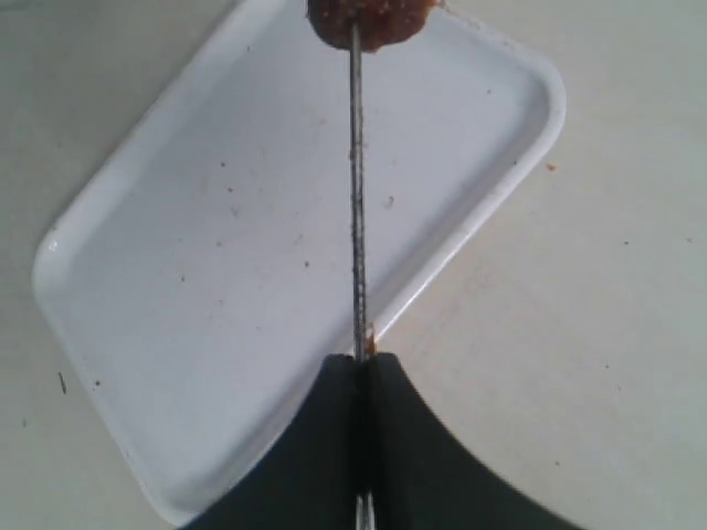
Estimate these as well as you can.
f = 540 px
- Tell me the distance from the viewpoint to the spot at pixel [271, 392]. Answer in cm. Format: JSON
- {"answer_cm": 25}
- Which sits in front relative to the camera, the spot at pixel [657, 93] or the spot at pixel [72, 218]? Format: JSON
- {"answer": "spot at pixel [657, 93]"}
- What's the z-distance of the spot at pixel [251, 436] from the camera? Answer in cm. Format: JSON
- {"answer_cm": 25}
- Distance of the spot at pixel [541, 45] from the lens? Answer in cm. Format: JSON
- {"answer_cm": 25}
- Determine the distance from the spot at pixel [591, 356] to the spot at pixel [72, 218]. Answer in cm. Format: JSON
- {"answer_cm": 29}
- distance from camera to the spot at pixel [591, 356]? Answer in cm. Format: JSON
- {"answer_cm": 21}
- Distance from the spot at pixel [251, 436] to the spot at pixel [297, 504]? Answer in cm. Format: JSON
- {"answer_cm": 20}
- Now find how far the spot at pixel [657, 93] is from the spot at pixel [271, 392]. Answer in cm. Format: JSON
- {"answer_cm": 21}
